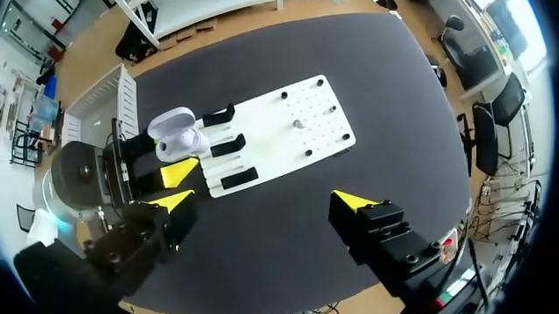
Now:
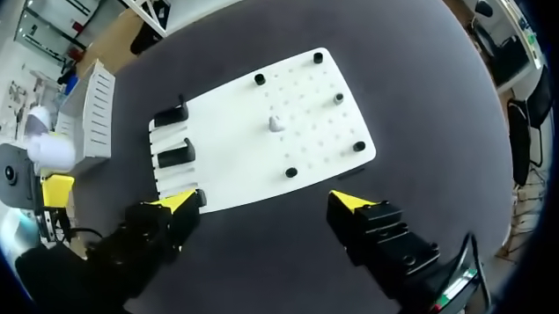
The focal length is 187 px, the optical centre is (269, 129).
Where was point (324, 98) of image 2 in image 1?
[324, 108]
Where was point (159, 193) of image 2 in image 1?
[206, 178]
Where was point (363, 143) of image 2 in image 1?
[348, 135]
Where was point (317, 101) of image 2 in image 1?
[320, 110]
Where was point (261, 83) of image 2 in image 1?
[284, 98]
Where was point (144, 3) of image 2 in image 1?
[136, 7]
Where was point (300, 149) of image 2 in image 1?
[312, 139]
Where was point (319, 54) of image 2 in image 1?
[321, 80]
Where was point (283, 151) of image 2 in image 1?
[302, 140]
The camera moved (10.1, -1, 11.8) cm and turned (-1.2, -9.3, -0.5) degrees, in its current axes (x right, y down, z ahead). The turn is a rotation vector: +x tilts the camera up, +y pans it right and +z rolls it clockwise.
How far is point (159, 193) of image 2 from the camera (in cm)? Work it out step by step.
Match in image 1: (206, 178)
Lens distortion: too large to triangulate
Depth by eye ≈ 23.7 cm
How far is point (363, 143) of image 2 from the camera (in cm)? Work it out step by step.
Match in image 1: (348, 135)
Lens distortion: too large to triangulate
Depth by eye ≈ 18.9 cm
